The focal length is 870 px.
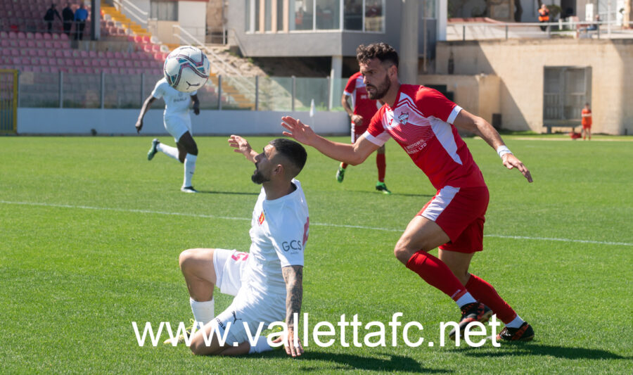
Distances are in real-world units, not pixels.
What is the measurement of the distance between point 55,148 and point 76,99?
887 centimetres

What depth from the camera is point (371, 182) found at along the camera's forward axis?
16.1 meters

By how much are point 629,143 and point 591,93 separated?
9985 millimetres

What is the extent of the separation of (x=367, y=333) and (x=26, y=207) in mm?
7085

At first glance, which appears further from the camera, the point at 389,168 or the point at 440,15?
the point at 440,15

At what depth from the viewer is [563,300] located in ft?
21.7

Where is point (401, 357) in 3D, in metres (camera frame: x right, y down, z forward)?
(0.50, 1.00, 5.09)

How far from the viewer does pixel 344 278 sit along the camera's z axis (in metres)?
7.31

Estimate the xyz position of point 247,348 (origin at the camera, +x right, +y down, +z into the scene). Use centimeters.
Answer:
(-41, 95, 509)

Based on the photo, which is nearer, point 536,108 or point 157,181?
point 157,181

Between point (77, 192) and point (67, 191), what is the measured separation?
0.25 m

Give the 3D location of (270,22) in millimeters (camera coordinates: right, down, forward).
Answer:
(-2319, -8284, 43625)

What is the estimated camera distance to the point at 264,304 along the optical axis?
4977 mm

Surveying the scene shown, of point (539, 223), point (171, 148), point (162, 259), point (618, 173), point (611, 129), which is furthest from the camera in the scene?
point (611, 129)

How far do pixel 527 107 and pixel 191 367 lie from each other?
38341 millimetres

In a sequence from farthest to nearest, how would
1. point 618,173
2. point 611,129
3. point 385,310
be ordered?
point 611,129
point 618,173
point 385,310

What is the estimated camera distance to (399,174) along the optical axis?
17.9 meters

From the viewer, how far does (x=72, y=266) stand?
298 inches

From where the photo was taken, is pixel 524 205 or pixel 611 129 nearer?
pixel 524 205

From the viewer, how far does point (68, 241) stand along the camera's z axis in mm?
8867

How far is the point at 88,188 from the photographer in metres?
14.0

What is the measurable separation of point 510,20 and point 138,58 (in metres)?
29.5

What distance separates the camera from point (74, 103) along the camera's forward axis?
32.0 meters
